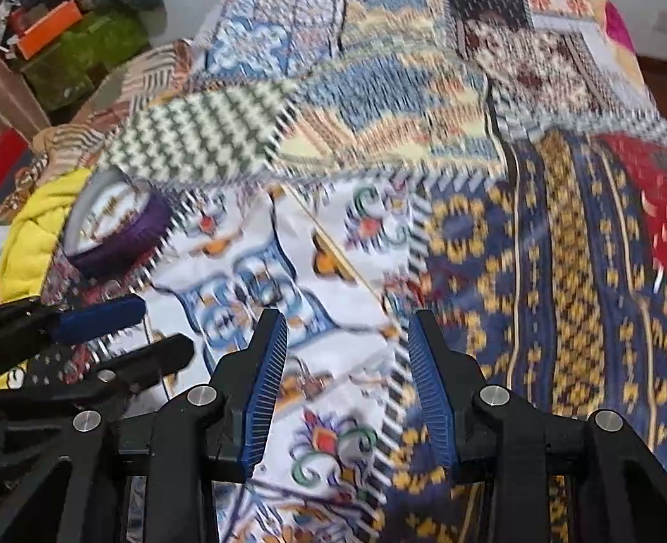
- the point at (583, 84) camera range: 0.404 metres
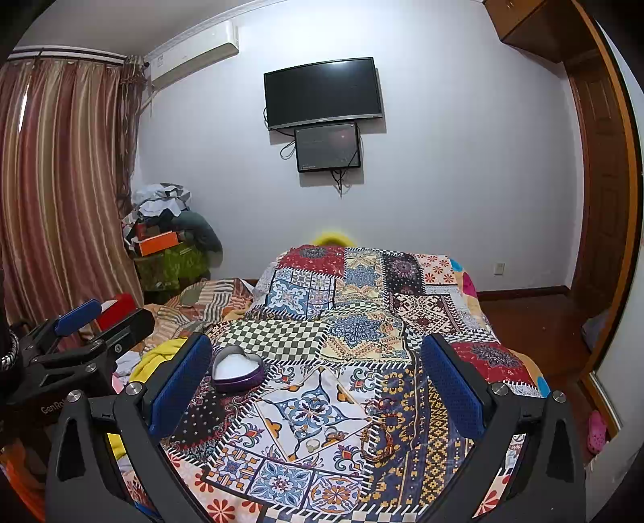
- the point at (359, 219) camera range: 1.585 metres
